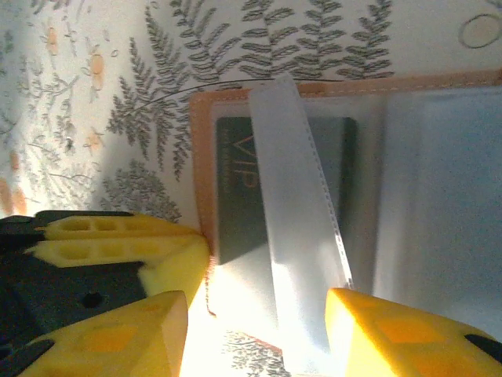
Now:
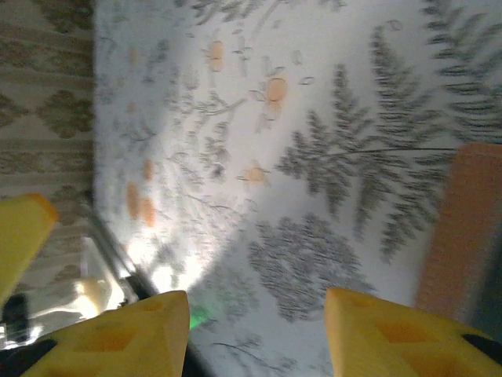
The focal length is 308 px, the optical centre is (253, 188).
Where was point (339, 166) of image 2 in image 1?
[142, 117]
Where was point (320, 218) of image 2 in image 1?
[138, 161]
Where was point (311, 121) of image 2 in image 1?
[121, 85]
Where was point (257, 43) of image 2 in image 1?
[79, 27]
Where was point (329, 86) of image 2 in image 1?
[127, 56]
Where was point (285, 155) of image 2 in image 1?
[111, 116]
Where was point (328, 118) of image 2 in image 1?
[131, 81]
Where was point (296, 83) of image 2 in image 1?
[108, 56]
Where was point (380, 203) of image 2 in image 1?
[168, 137]
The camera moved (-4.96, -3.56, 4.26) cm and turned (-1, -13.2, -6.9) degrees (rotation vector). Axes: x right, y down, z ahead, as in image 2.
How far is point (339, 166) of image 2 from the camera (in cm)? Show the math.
Match in image 1: (142, 117)
Lens distortion: small
With the camera's turn undone = (142, 117) rotated by (1, 13.2, 6.9) degrees = (226, 107)
Parallax in x = 226 - 339 = -113 px
Pixels from centre = 226 - 253 = -27 px
Depth = (focal length * move right - pixels from centre * move ahead) / parallax = (308 * (-4.96) - (-27) * 4.26) / (-113) = (-1527.68 - (-115.02)) / (-113) = -1412.66 / (-113) = 12.5 cm
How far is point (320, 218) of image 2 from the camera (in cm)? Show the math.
Match in image 1: (138, 161)
Lens distortion: small
With the camera's turn undone = (138, 161) rotated by (1, 13.2, 6.9) degrees = (217, 148)
Parallax in x = 217 - 320 = -103 px
Pixels from centre = 217 - 253 = -36 px
Depth = (focal length * move right - pixels from centre * move ahead) / parallax = (308 * (-4.96) - (-36) * 4.26) / (-103) = (-1527.68 - (-153.36)) / (-103) = -1374.32 / (-103) = 13.3 cm
